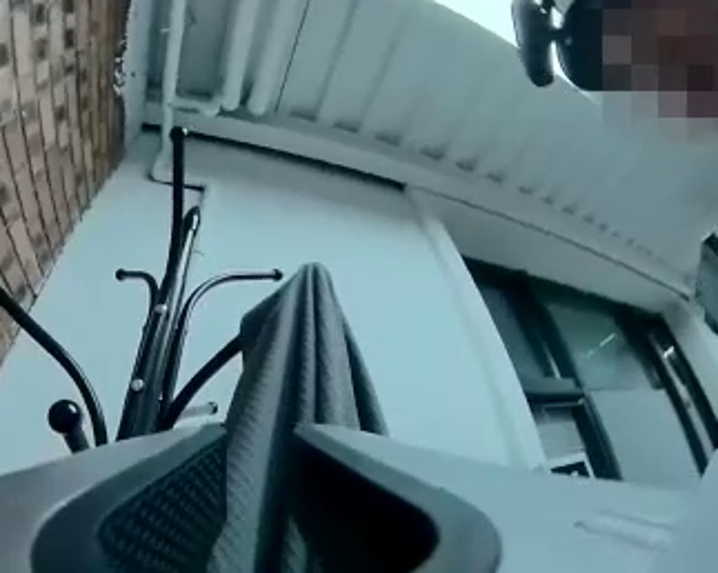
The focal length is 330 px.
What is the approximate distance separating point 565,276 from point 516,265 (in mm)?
522

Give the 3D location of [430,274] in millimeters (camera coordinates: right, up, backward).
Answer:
(269, 45, -1304)

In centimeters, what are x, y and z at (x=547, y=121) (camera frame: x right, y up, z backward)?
(111.9, 90.4, -178.2)

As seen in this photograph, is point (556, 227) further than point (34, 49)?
Yes

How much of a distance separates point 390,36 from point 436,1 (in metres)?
0.515

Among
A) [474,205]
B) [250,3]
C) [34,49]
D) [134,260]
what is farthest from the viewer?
[474,205]

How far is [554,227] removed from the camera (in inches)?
81.08

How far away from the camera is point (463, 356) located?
1.081 m

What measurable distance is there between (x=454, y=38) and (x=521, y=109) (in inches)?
22.33

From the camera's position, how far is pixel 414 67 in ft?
4.742

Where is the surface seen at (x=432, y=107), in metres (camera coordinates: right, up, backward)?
(0.404, 0.888, -1.614)

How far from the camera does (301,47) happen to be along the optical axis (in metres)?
1.274

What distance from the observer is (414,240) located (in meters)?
1.422

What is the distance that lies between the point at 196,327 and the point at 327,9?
54.39 inches

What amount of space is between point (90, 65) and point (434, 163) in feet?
5.309

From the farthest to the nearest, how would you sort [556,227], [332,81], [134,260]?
[556,227] > [332,81] > [134,260]

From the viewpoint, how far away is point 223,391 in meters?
0.658

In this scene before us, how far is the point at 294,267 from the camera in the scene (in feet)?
3.298

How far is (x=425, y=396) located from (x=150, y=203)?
1.020 meters

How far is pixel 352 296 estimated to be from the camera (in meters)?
1.034

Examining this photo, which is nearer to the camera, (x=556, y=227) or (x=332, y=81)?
(x=332, y=81)

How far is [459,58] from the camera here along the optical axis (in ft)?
4.751
